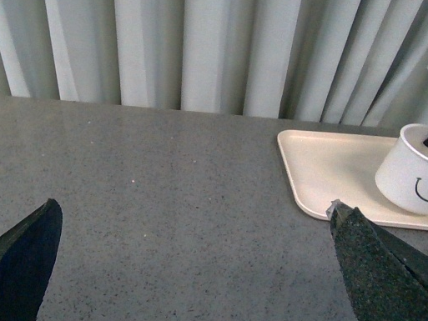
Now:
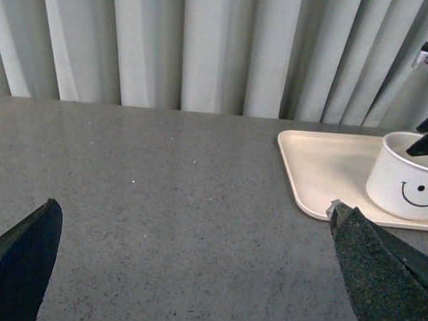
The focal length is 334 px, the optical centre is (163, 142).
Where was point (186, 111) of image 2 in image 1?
[186, 111]
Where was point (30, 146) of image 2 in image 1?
[30, 146]
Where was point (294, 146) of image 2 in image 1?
[294, 145]
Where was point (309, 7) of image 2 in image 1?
[308, 6]
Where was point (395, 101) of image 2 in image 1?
[395, 100]
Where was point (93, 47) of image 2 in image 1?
[93, 47]
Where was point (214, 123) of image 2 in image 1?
[214, 123]
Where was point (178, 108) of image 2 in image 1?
[177, 108]
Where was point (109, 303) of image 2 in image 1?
[109, 302]
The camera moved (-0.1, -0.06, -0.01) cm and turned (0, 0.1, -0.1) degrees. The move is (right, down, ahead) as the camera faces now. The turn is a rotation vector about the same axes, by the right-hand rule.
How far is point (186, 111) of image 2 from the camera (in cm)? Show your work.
Same point in image 1: (186, 111)
Lens distortion: small
Corrected for the turn = (186, 111) rotated by (0, -0.1, 0.1) degrees = (185, 111)
Shift in x = 185 − 186 = -1 px, too small to triangulate
Depth ≈ 69.8 cm
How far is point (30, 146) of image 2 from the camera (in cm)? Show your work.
Same point in image 1: (30, 146)
Lens distortion: small
Corrected for the turn = (30, 146) rotated by (0, -0.1, 0.1) degrees = (29, 146)
Shift in x = 29 − 30 = -1 px, too small to triangulate
Depth ≈ 57.2 cm
